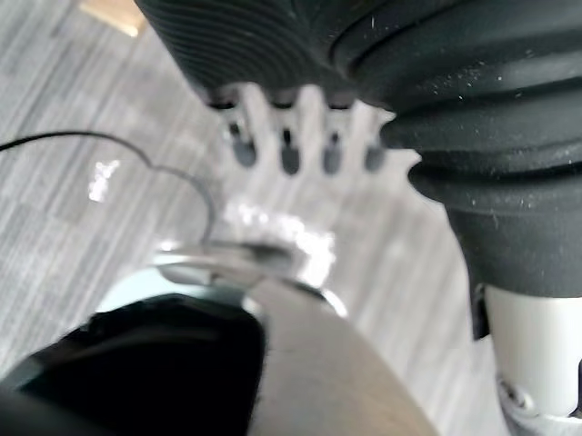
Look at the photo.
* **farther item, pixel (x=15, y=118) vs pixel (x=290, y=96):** Pixel (x=15, y=118).
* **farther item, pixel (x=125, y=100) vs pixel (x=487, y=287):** Pixel (x=125, y=100).
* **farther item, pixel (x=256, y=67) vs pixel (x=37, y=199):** Pixel (x=37, y=199).
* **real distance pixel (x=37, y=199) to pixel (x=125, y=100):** 9.9 in.
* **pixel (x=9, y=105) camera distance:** 19.9 in.
